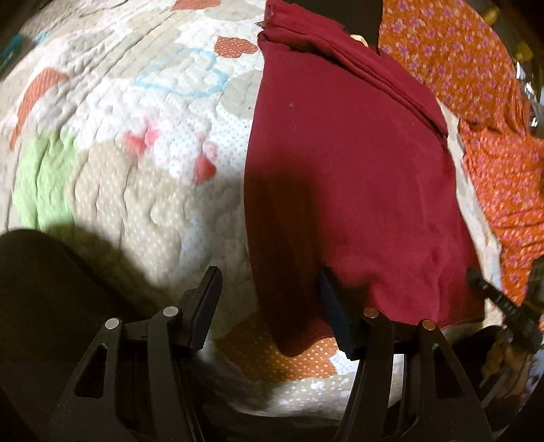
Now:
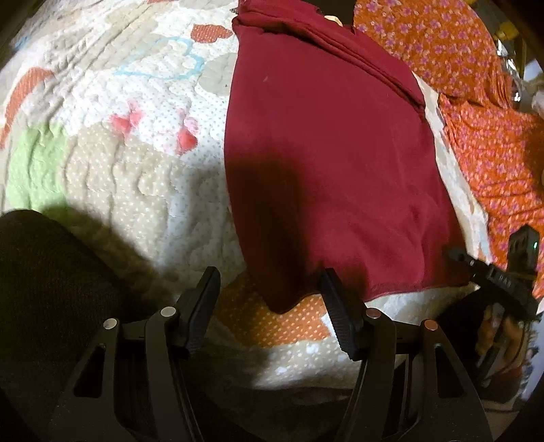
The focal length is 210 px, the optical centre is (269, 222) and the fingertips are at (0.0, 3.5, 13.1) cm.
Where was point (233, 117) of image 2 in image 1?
[255, 142]
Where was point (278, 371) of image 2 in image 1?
[281, 403]
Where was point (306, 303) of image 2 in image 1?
[316, 345]
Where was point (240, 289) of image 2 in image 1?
[250, 328]
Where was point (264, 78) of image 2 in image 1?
[289, 103]
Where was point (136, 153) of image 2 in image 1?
[150, 178]
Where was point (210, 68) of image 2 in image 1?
[233, 86]
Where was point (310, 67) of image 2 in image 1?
[335, 90]
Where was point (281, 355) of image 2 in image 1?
[285, 390]
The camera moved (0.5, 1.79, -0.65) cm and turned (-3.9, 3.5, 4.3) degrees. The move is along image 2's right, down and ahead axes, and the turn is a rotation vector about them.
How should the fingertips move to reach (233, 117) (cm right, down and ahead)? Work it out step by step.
Match in image 1: (255, 142)
Lens distortion: too large to triangulate
Depth by eye ≈ 15.2 cm
Right of the camera ≈ -2.9 cm
Down from the camera ≈ -8.5 cm
From the fingertips = (right, down, depth) - fingertips = (-2.9, -8.5, 15.2) - (0.0, 3.5, 13.1) = (-2.9, -12.0, 2.1) cm
Is that point where the fingertips would close? no
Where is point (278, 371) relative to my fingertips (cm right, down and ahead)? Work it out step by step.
Match in image 1: (281, 403)
Lens distortion: too large to triangulate
Depth by eye ≈ 14.9 cm
Right of the camera ≈ 0.8 cm
Down from the camera ≈ 12.9 cm
From the fingertips = (right, down, depth) - fingertips = (0.8, 12.9, 14.9) - (0.0, 3.5, 13.1) = (0.8, 9.4, 1.8) cm
Is that point where the fingertips would close? no
